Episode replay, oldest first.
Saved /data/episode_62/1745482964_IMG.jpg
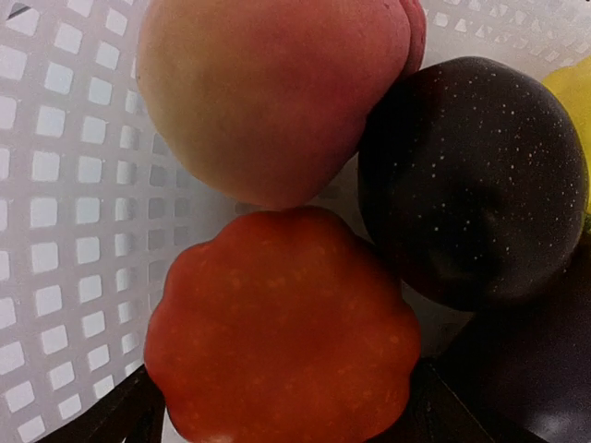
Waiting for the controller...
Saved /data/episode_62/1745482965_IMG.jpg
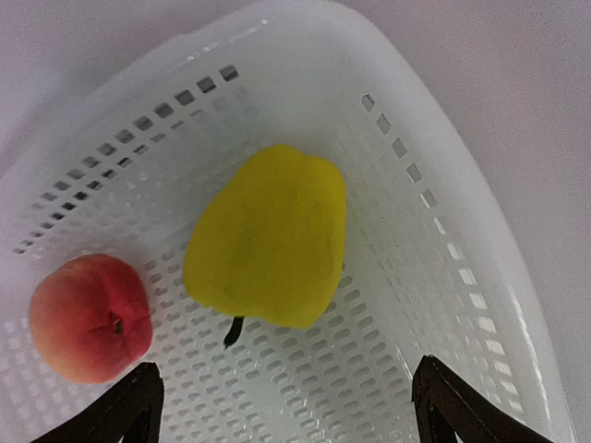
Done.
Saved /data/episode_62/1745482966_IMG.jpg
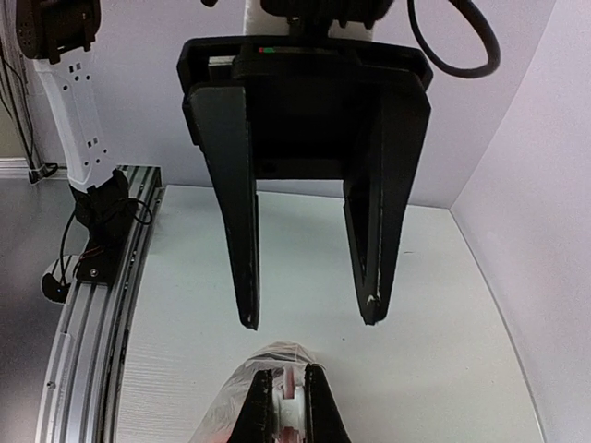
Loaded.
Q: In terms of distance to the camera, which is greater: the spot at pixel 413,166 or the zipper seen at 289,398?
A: the spot at pixel 413,166
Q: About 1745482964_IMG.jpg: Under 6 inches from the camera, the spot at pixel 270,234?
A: yes
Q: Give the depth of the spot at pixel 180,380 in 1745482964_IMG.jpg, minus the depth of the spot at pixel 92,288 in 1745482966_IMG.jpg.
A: -14.2 inches
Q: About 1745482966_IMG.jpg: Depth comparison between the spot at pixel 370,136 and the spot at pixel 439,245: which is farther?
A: the spot at pixel 439,245
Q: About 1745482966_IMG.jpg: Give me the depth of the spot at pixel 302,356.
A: around 17.2 inches
